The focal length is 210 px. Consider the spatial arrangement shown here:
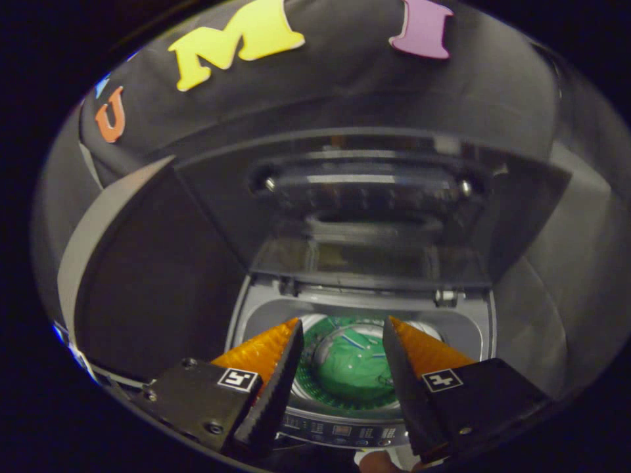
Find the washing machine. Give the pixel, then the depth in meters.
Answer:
[361, 315], 0.274 meters

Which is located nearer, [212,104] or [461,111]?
[461,111]

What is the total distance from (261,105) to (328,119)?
183 mm

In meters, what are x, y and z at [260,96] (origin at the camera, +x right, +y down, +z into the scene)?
(-0.158, -0.402, 0.404)

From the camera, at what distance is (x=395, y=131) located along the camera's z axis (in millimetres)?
119

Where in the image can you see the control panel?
[342,431]

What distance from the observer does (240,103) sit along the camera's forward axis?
420 millimetres

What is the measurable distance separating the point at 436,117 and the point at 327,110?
28.8cm

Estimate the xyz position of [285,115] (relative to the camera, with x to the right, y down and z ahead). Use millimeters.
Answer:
(-92, -357, 462)

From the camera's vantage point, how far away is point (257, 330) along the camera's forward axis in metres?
0.29

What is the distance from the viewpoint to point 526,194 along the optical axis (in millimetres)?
110

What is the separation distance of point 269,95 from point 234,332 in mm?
576

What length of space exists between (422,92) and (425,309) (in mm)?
550

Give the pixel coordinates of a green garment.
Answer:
[345,373]

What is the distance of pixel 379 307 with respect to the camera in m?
0.25

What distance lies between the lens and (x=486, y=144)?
0.326 ft

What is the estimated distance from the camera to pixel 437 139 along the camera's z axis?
113mm

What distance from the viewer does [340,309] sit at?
274mm

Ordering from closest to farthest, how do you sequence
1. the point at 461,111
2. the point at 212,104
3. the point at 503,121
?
1. the point at 503,121
2. the point at 461,111
3. the point at 212,104

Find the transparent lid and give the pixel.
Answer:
(368, 203)

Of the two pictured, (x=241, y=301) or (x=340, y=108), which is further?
(x=340, y=108)
